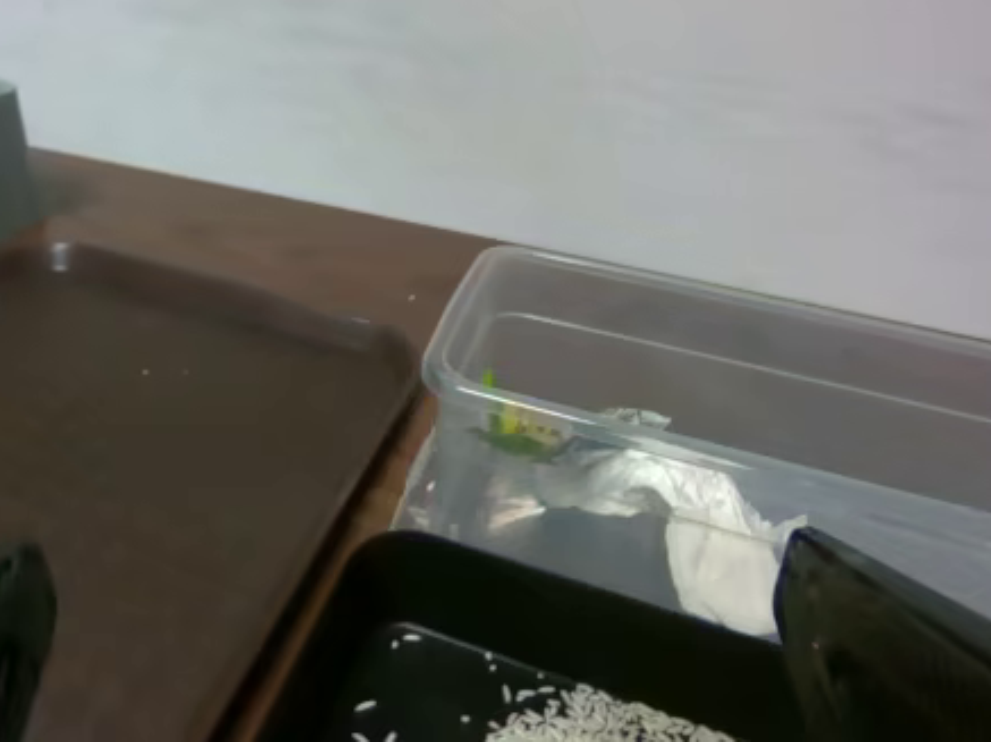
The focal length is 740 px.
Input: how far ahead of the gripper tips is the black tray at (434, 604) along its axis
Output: Roughly 14 centimetres.
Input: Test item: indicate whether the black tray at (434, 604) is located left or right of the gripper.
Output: Right.
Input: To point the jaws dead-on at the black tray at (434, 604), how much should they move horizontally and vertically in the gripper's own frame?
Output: 1 centimetre right, 14 centimetres down.
